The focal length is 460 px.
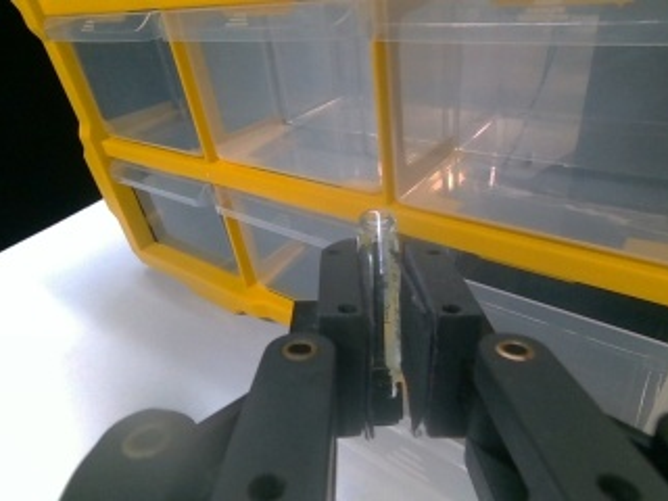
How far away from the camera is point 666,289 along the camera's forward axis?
14.1cm

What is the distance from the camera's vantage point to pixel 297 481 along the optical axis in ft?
0.157

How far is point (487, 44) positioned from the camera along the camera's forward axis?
145mm

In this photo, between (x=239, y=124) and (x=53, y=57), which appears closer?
(x=239, y=124)

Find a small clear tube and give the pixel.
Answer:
(378, 236)

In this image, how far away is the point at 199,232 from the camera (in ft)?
1.104

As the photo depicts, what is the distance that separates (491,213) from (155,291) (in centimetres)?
29.1

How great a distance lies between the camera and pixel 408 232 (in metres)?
0.197

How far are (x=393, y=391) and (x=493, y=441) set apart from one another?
0.91 inches

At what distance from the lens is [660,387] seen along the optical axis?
0.491ft

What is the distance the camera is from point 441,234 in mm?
186

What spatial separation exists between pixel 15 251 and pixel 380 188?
0.431m

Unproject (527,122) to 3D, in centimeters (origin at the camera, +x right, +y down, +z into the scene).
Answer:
(6.4, -4.3, 14.9)

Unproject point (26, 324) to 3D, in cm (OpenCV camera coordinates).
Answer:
(-24.4, 5.9, 36.0)

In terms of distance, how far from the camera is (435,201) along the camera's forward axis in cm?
18.6

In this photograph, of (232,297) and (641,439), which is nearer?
(641,439)

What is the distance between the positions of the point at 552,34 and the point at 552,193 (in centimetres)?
5.2

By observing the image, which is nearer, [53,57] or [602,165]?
[602,165]
